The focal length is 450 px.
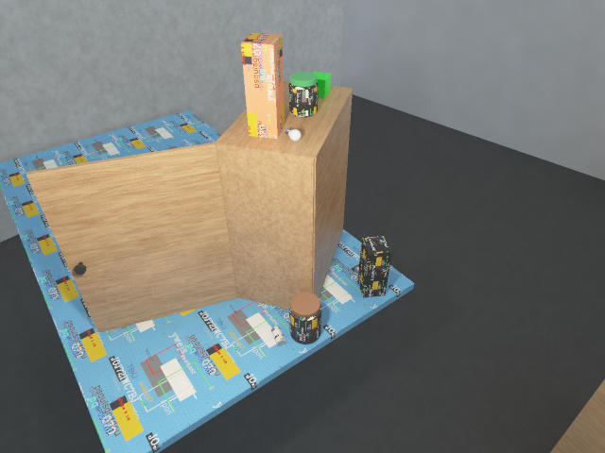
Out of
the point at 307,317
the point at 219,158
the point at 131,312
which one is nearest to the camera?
the point at 219,158

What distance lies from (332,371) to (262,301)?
101.1 cm

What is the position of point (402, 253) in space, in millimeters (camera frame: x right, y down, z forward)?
(635, 171, 2854)

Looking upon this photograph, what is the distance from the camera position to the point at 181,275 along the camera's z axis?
4.047 ft

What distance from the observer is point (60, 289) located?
1.40m

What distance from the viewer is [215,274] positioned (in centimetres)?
127.2

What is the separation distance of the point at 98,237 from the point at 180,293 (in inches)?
11.43

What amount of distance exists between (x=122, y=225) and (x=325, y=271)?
0.62 meters

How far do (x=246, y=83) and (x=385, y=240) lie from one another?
1.956 feet

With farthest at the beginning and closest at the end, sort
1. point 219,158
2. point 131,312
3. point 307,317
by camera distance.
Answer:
point 131,312, point 307,317, point 219,158

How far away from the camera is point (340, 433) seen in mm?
1949

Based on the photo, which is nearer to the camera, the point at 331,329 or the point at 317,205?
the point at 317,205

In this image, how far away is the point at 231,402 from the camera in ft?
3.65

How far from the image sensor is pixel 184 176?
3.463 ft

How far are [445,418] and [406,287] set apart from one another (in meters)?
0.95

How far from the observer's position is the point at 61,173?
956 mm

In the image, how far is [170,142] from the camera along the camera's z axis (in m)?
2.13

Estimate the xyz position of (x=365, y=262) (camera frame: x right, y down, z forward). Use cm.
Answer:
(18.1, 10.5, 129.4)

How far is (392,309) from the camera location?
2.50 meters

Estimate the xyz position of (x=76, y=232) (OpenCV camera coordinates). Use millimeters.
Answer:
(-531, 14, 1052)

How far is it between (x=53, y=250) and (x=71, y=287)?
8.55 inches

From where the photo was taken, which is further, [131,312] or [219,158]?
[131,312]

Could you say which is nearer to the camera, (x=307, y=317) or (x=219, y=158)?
(x=219, y=158)
